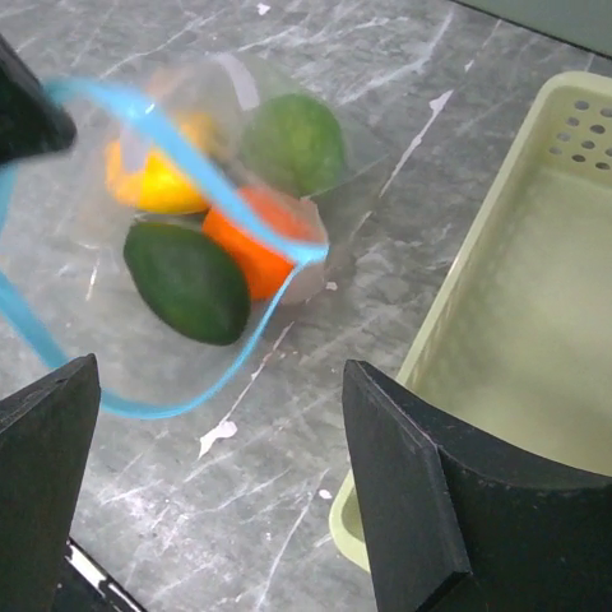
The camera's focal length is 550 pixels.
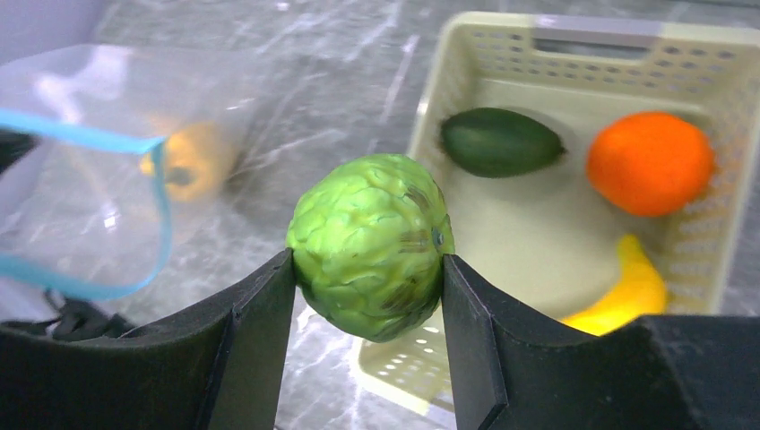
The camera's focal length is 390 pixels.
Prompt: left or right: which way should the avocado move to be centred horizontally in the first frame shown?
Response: right

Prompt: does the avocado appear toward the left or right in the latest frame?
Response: right

